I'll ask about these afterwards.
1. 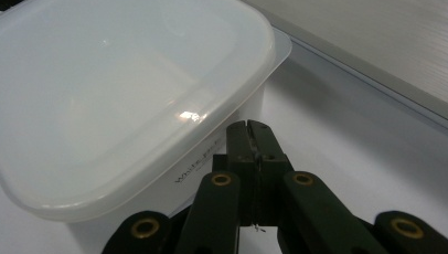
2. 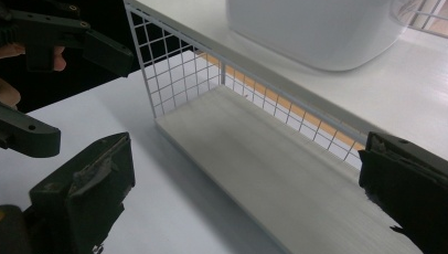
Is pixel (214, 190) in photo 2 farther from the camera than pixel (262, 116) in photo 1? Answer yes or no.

yes

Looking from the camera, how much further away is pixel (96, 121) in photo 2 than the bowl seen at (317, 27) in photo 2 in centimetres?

about 27.1 cm

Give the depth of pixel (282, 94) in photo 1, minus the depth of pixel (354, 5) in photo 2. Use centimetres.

3.9 cm

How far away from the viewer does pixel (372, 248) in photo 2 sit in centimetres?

about 25.3 cm

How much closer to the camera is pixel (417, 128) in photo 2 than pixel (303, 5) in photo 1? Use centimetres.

5.8 cm

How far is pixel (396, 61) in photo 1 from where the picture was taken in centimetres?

about 14.4 cm

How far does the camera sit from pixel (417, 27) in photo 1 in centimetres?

about 15.6 cm

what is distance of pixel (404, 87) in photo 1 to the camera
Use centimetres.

about 13.9 cm

